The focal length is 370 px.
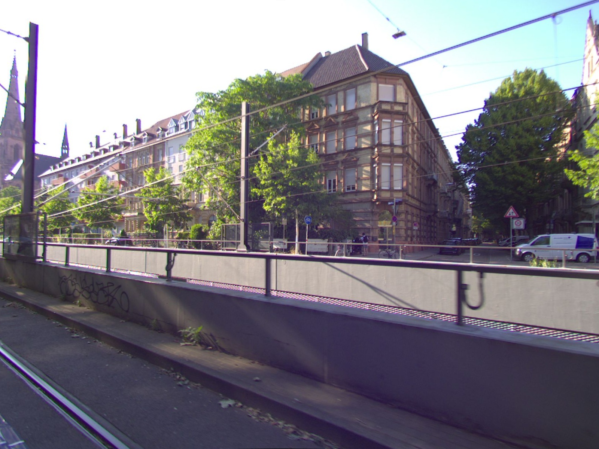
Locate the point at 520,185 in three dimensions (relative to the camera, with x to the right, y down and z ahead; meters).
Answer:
(22.49, -3.90, 39.07)

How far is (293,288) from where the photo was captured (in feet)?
45.5

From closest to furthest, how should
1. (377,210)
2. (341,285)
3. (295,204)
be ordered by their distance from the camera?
(341,285) < (295,204) < (377,210)

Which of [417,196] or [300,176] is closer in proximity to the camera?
[300,176]

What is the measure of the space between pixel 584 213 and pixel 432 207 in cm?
1433

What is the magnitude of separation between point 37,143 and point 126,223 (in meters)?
51.7

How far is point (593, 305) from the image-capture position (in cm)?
853

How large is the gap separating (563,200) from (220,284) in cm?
4975

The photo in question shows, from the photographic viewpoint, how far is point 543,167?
3612 cm

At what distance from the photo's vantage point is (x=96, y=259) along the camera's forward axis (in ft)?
80.3

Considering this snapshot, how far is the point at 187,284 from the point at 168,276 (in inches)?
66.2

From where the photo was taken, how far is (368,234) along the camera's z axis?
1304 inches

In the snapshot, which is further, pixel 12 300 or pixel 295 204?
pixel 295 204

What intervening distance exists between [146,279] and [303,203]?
35.0ft

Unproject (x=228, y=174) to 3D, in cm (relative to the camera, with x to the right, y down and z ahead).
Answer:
(-697, -476, 3628)

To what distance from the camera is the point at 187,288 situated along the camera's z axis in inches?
713

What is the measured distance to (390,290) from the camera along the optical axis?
11.5m

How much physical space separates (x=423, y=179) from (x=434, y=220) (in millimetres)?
11045

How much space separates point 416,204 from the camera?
4090cm

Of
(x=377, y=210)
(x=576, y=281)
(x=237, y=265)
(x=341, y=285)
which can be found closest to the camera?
(x=576, y=281)

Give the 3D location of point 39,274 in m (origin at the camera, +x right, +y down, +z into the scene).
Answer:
(-5.99, 1.12, 8.35)

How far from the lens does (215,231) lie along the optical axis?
41840 mm

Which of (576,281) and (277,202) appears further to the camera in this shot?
(277,202)
